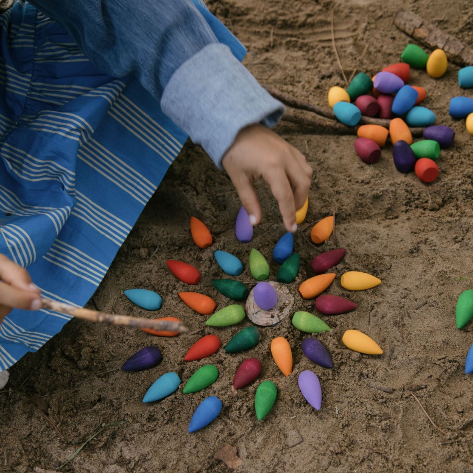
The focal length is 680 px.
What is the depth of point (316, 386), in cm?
57.2
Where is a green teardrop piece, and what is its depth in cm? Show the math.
Location: (264, 398)
Endpoints: (259, 420), (270, 380)
Apparent span = √((270 - 259)² + (420 - 380)²) = 41 px
Real span ≈ 3.4 cm
Distance = focal length · real span / apparent span = 680 · 3.4 / 41 = 56.4 cm
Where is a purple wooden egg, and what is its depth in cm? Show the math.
Location: (311, 388)
Endpoints: (304, 371), (318, 409)
Apparent span = √((318 - 304)² + (409 - 371)²) = 40 px
Real span ≈ 3.4 cm
Distance = focal length · real span / apparent span = 680 · 3.4 / 40 = 57.8 cm
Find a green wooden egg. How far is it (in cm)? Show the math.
Location: (227, 316)
Endpoints: (205, 324), (244, 310)
Apparent span = √((244 - 205)² + (324 - 310)²) = 41 px
Real span ≈ 3.8 cm
Distance = focal length · real span / apparent span = 680 · 3.8 / 41 = 63.0 cm
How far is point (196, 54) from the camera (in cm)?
52.7
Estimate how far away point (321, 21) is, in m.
0.907
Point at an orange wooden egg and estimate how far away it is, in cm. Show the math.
Location: (163, 331)
Endpoints: (143, 331), (180, 322)
Apparent span = √((180 - 143)² + (331 - 322)²) = 38 px
Real span ≈ 3.5 cm
Distance = focal length · real span / apparent span = 680 · 3.5 / 38 = 62.6 cm
